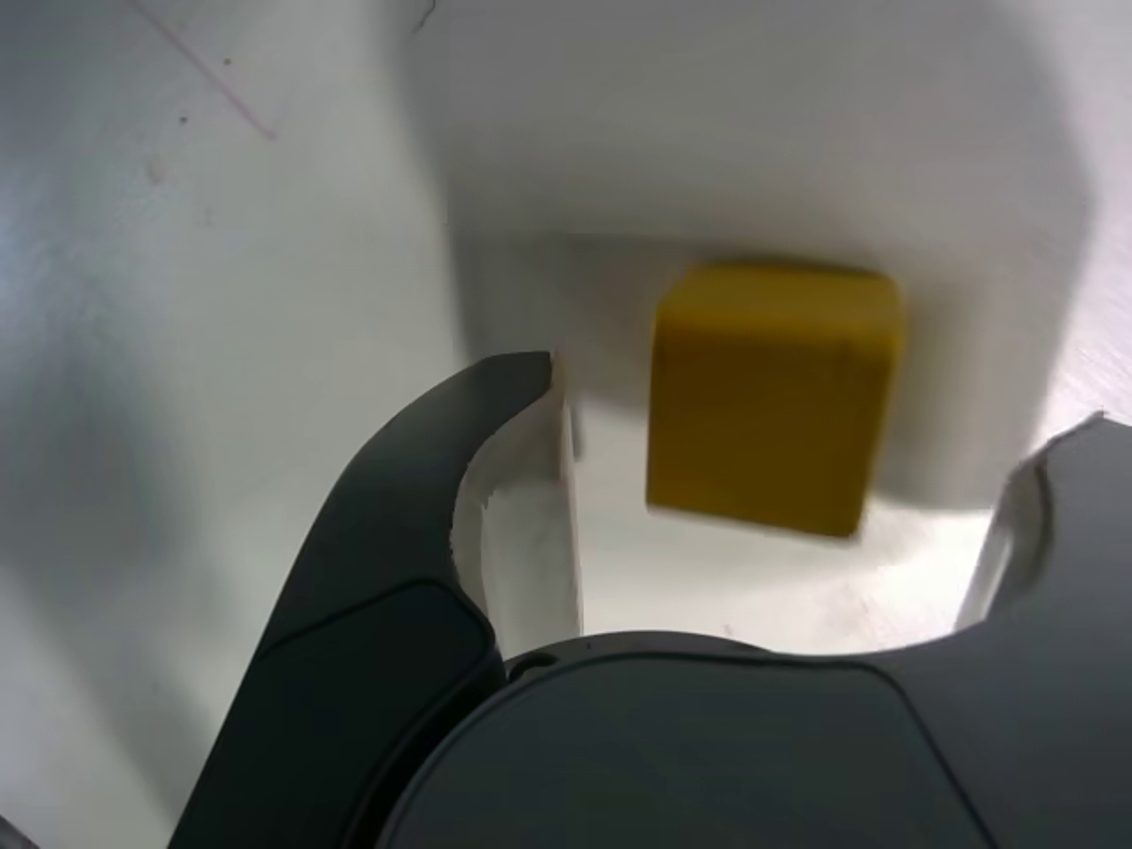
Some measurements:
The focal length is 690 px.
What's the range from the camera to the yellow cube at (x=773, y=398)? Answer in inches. 4.6 inches.
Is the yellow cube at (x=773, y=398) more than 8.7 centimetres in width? No.
